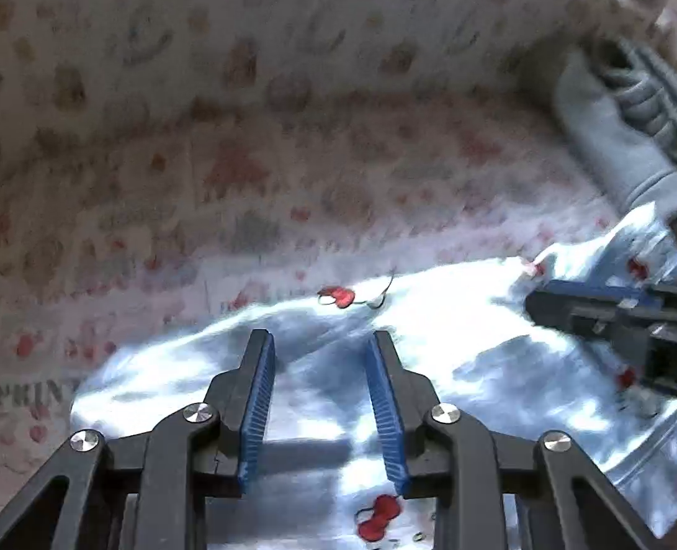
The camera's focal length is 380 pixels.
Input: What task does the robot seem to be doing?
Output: It seems to be handling or arranging a pale, shiny piece of cloth-like material on a patterned surface.
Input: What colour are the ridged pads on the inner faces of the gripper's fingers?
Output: The ridged pads are blue.
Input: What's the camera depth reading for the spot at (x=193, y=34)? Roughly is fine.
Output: 8 in.
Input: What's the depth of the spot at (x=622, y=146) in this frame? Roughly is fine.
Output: 9 in.
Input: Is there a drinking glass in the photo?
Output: No, there is no drinking glass in the photo.
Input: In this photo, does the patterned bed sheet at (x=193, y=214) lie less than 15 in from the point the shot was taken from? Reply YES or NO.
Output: YES.
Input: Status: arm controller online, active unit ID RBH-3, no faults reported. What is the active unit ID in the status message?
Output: The active unit ID is RBH-3.
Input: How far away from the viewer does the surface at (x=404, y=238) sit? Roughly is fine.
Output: 8 in.
